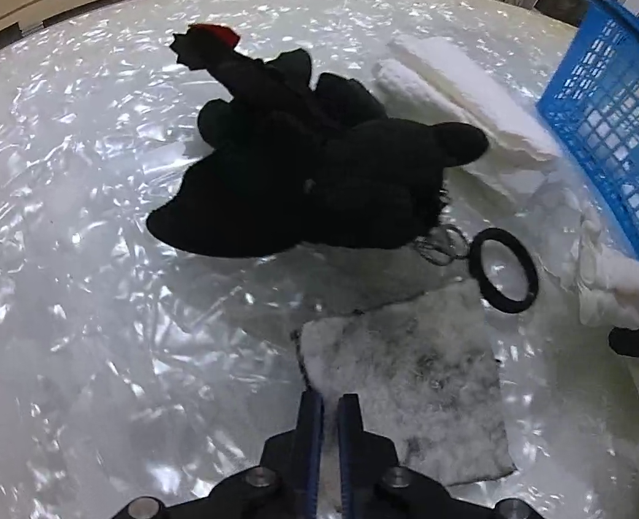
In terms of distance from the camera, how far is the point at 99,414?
0.123 meters

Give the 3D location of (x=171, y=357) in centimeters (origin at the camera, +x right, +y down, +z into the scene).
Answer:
(-6.0, 3.9, 14.0)

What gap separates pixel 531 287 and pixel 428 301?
7.3 cm

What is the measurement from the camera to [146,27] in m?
0.241

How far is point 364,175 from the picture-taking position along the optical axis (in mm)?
126

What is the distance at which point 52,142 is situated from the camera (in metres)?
0.177

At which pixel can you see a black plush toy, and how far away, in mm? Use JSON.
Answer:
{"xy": [323, 182], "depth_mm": 130}

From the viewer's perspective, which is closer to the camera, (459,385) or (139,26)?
(459,385)

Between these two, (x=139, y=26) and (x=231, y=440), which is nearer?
(x=231, y=440)

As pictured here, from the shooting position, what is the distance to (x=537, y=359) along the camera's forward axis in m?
0.168

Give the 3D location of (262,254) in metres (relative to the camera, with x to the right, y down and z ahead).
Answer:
(-0.021, -0.002, 0.137)

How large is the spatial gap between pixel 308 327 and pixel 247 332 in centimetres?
2.5

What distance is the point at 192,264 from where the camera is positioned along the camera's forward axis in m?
0.160

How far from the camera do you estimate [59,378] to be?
125 millimetres

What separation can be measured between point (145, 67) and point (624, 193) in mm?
361

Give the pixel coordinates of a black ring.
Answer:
(504,271)

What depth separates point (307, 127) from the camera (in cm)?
15.1

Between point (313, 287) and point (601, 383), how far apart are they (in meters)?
0.181

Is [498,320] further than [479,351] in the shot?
Yes
